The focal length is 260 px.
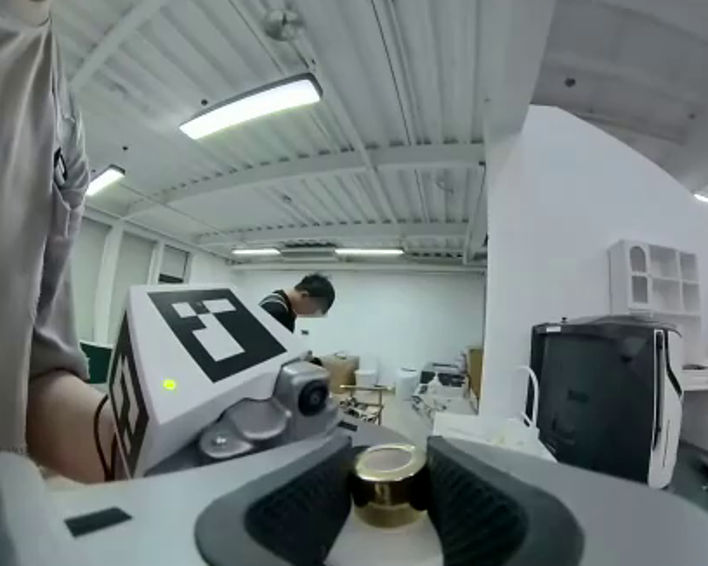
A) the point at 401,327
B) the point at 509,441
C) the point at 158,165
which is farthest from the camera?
the point at 401,327

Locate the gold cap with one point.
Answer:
[386,481]

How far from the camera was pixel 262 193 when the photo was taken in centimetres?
343.4

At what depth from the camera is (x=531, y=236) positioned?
1.409 metres

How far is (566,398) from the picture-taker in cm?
91.0

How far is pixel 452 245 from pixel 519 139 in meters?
2.832

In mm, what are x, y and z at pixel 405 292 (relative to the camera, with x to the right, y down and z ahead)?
(969, 174, 4922)

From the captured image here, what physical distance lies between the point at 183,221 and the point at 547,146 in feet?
17.845

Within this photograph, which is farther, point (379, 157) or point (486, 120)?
point (379, 157)

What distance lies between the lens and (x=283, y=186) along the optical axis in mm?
3244

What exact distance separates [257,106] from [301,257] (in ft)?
11.907

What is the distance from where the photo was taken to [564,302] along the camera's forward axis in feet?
6.456

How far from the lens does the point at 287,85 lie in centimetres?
136.1

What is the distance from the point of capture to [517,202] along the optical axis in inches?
58.28

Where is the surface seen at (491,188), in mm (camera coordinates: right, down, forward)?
(895, -649, 1571)

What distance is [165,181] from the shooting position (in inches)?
123.07

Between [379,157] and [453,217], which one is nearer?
[379,157]

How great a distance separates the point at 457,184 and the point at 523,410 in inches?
93.69
